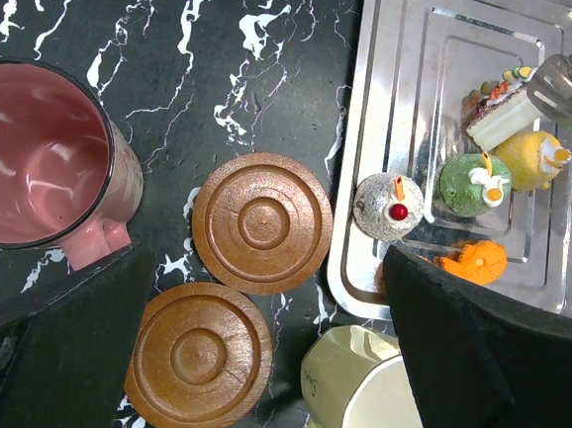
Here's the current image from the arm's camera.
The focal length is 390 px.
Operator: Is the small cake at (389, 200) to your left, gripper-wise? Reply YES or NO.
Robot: NO.
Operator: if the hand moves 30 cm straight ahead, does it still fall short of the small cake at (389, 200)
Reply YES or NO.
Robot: NO.
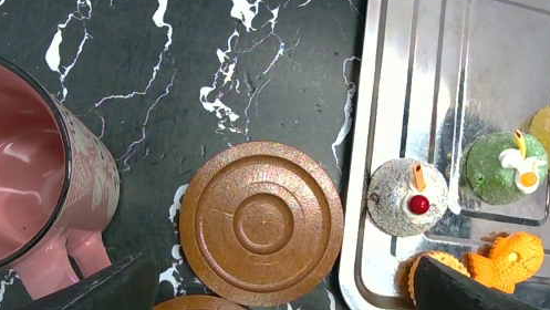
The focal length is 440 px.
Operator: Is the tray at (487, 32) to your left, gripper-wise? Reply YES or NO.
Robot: NO.
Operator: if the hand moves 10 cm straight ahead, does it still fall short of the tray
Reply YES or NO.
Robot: YES.
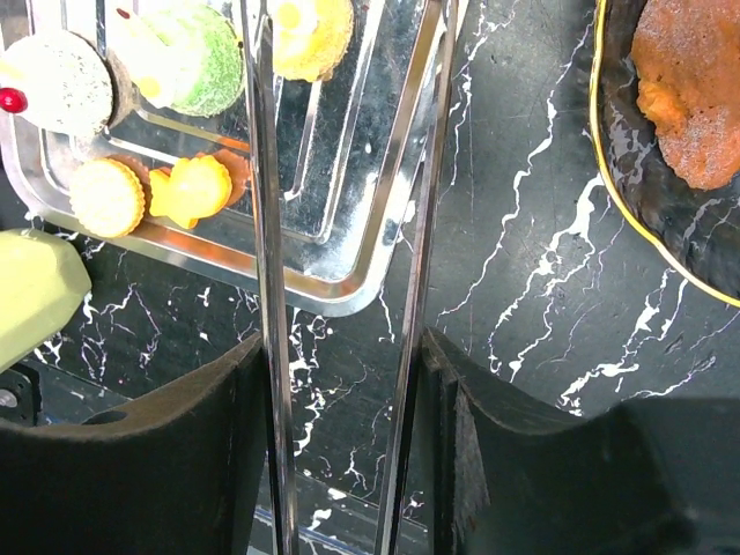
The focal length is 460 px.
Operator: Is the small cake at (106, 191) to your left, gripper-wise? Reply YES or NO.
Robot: YES.
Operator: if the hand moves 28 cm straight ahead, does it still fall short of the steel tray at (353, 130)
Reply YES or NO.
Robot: NO.
